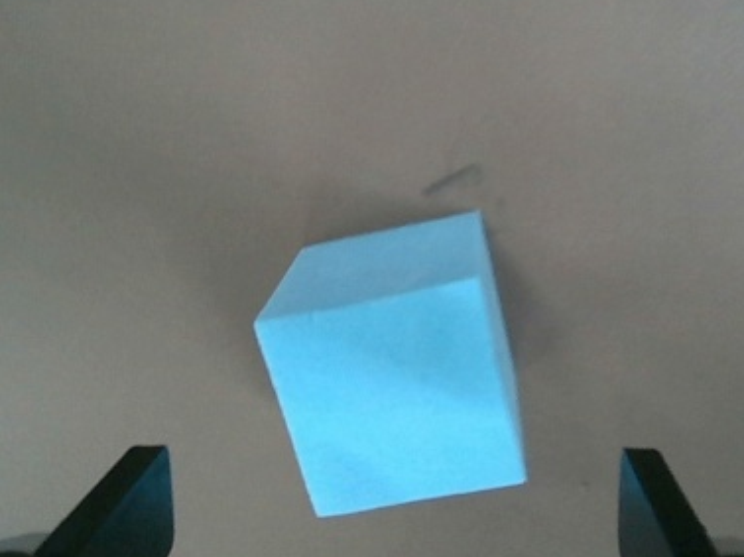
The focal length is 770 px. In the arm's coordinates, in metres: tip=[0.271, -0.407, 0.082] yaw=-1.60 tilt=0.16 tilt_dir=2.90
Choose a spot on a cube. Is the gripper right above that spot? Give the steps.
Cube: at (382, 333)
Going straight down, the gripper lands at: (406, 418)
Offset right in the image ≈ -0.005 m
Offset up in the image ≈ 0.024 m
Image right, in the arm's axes = (cos(yaw), sin(yaw)) = (cos(-1.60), sin(-1.60)) = (-0.029, -1.000)
Image up, in the arm's axes = (-sin(yaw), cos(yaw)) = (1.000, -0.029)
Move = offset right × image right + offset up × image up = -0.005 × (-0.029, -1.000) + 0.024 × (1.000, -0.029) = (0.024, 0.004) m
Goal = tip + move = (0.271, -0.407) + (0.024, 0.004) = (0.295, -0.403) m
Distance to move = √(0.024² + 0.004²) = 0.024 m
Lined up (within 0.02 m)? 0.024 ≥ 0.02, so no
